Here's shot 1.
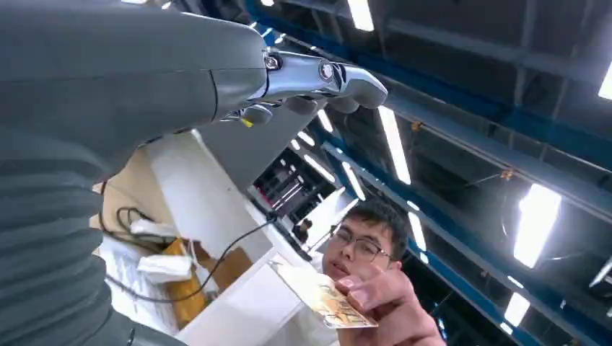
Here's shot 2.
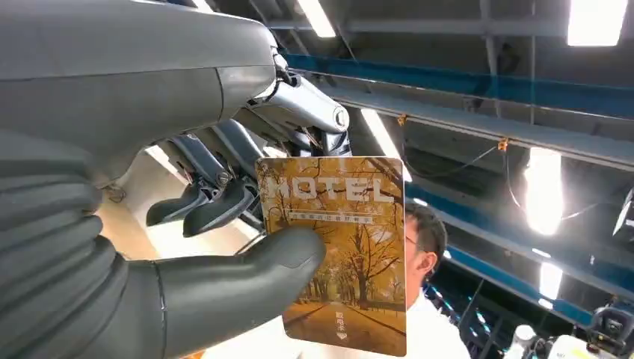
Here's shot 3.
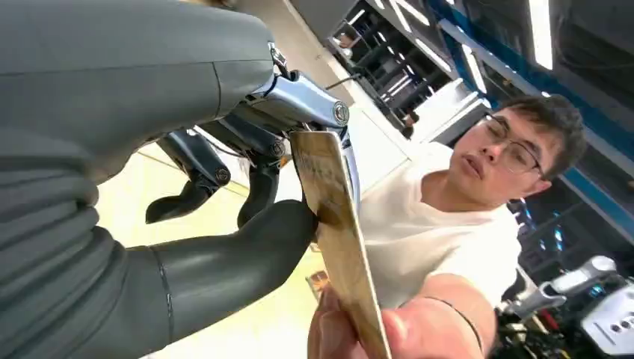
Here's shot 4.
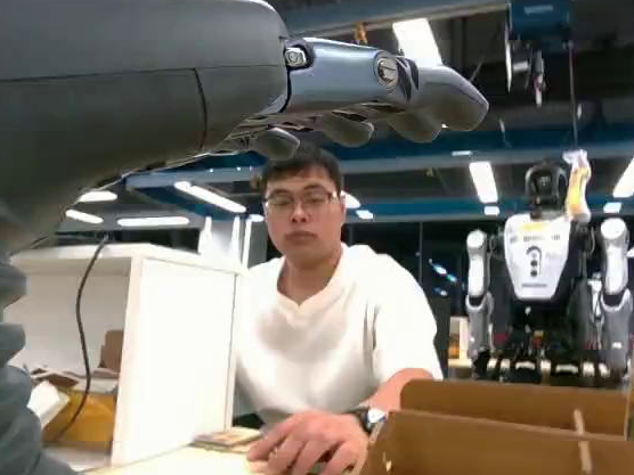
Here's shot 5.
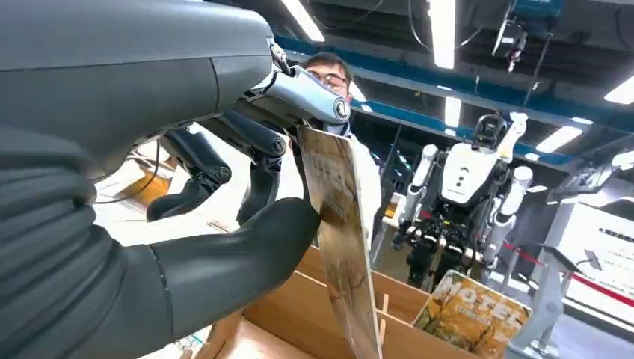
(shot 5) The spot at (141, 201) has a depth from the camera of 0.64 m.
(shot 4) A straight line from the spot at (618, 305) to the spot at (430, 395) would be 1.79 m long.
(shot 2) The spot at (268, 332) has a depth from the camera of 0.54 m.
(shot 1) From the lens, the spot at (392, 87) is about 3.11 m away.
